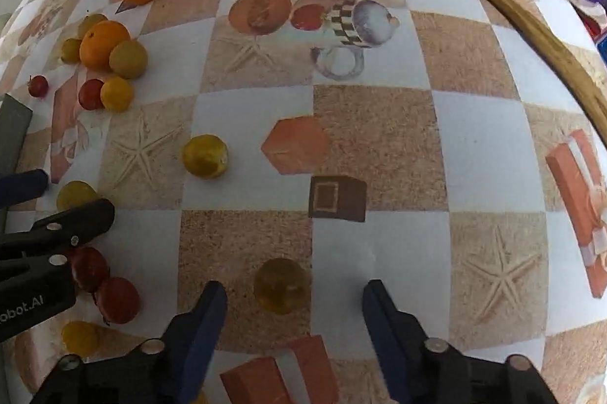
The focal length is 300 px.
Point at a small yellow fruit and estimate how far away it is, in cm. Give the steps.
Pixel: (203, 154)
Edges: (205, 134), (205, 178)
Size in the image = 178 - 134 = 44 px
True size ≈ 2.0 cm
Depth = focal length * true size / size in the image = 300 * 2.0 / 44 = 13.6 cm
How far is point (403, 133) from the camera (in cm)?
13.6
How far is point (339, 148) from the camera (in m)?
0.138
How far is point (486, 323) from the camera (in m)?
0.114
